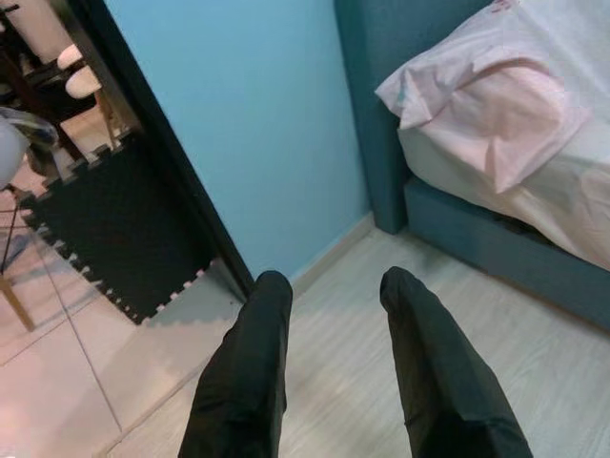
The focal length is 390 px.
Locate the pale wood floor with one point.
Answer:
(381,316)

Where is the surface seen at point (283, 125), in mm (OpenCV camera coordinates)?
(-52, -200, 778)

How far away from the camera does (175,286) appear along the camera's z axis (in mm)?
1143

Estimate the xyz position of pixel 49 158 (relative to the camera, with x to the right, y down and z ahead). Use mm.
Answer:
(-875, -224, 1298)

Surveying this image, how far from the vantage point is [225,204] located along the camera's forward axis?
0.771m

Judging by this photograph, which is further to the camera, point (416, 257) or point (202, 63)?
point (416, 257)

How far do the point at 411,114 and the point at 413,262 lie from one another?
0.457 m

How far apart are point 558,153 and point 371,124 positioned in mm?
388

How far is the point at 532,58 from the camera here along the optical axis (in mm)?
573

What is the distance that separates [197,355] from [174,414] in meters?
0.148

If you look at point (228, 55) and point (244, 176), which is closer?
point (228, 55)

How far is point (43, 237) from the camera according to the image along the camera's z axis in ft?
2.549

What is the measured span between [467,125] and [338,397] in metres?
0.607

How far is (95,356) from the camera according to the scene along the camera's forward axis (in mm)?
1082

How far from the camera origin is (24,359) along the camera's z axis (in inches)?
44.54

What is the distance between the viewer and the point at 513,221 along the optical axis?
776 millimetres

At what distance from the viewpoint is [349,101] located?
2.833 feet
